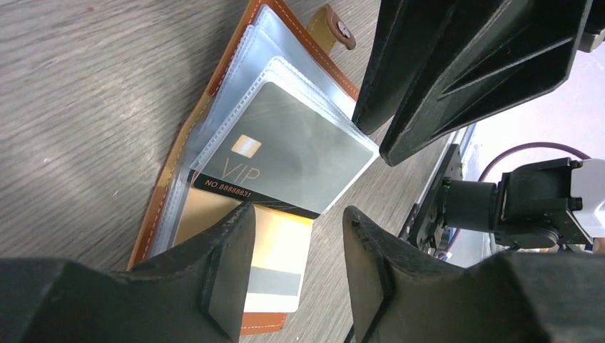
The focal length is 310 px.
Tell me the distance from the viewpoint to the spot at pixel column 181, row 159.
About 12.7 cm.

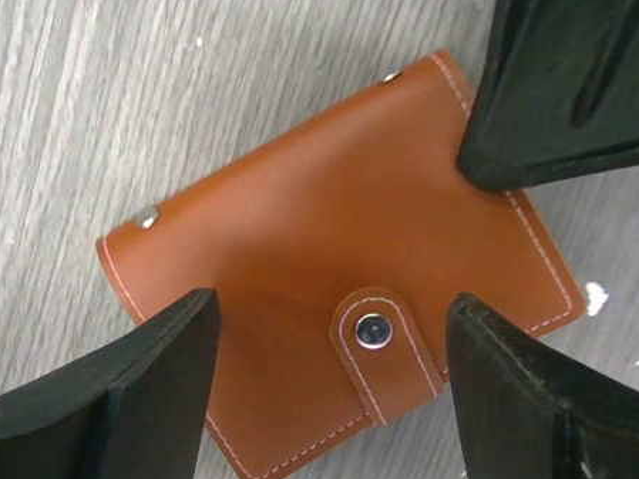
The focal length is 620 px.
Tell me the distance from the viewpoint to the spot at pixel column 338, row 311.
About 15.6 cm.

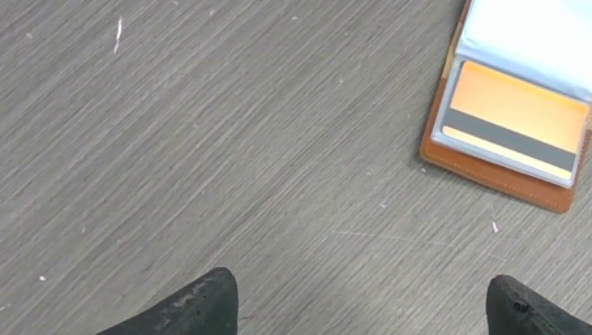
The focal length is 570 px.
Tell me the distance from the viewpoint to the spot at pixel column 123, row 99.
About 37.5 cm.

